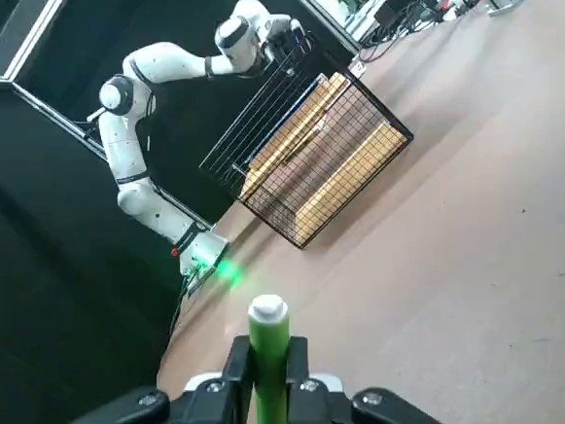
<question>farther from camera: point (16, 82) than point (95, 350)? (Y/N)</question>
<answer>Y</answer>
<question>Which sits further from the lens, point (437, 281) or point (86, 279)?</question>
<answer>point (86, 279)</answer>
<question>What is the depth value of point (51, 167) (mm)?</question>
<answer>around 1376 mm</answer>
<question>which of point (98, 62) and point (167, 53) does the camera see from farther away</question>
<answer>point (98, 62)</answer>
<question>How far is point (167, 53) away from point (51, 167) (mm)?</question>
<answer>around 655 mm</answer>
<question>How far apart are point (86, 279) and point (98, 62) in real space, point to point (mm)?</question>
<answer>around 1023 mm</answer>
